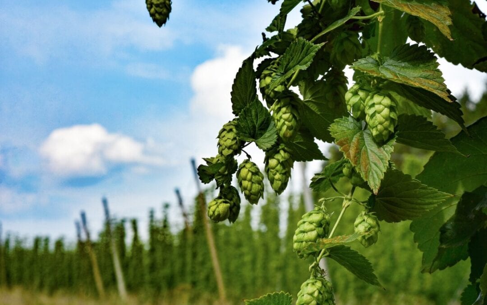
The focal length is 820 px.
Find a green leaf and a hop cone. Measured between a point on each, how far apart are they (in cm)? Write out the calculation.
Green leaf: at (408, 68), depth ≈ 64.5 cm
Hop cone: at (381, 115), depth ≈ 63.2 cm
Offset across the image ≈ 4.4 cm
Depth offset = 64.5 - 63.2 = 1.3 cm
Distance = √(offset across the image² + depth offset²) = √(4.4² + 1.3²) = 4.6 cm
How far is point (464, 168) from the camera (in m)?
0.848
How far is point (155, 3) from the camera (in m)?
0.793
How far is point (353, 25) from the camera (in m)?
0.732
